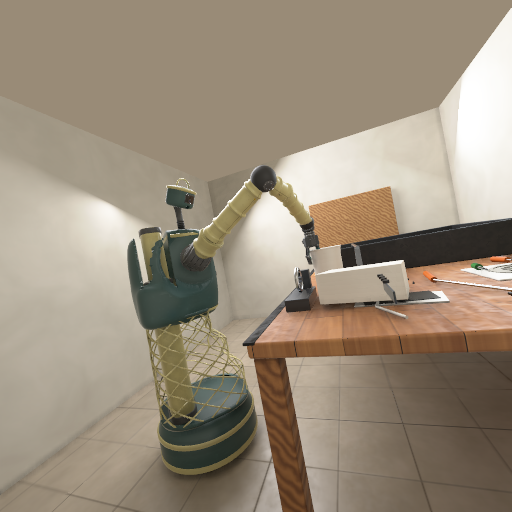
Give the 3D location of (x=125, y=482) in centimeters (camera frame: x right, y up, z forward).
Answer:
(-65.8, -114.1, 122.5)

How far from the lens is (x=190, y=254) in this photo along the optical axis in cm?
120.0

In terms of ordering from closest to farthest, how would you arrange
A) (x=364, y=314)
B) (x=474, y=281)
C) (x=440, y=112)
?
(x=364, y=314)
(x=474, y=281)
(x=440, y=112)

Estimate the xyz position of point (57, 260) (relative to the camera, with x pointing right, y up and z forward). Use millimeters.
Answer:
(-1429, -32, 1750)

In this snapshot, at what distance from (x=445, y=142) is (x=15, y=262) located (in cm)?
429.1

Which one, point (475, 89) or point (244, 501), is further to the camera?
point (475, 89)

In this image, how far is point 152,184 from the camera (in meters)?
2.81

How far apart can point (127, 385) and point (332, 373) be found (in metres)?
1.72

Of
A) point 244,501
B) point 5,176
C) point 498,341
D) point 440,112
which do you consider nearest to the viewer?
point 498,341

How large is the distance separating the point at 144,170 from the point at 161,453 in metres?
2.58

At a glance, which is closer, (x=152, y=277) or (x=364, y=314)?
(x=364, y=314)

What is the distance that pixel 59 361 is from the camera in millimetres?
1654

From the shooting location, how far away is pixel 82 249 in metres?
1.93

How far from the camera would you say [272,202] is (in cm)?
370.9

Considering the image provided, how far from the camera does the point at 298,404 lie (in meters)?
1.58

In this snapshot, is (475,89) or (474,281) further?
(475,89)

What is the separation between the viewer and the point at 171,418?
127.3 centimetres

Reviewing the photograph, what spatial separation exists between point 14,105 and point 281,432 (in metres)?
2.52

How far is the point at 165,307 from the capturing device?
3.942ft

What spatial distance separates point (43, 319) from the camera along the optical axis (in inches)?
63.43

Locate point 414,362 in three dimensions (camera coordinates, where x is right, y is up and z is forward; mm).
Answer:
(1178, -792, 1807)

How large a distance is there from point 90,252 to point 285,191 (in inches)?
68.47

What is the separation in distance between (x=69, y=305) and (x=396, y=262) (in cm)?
209.9
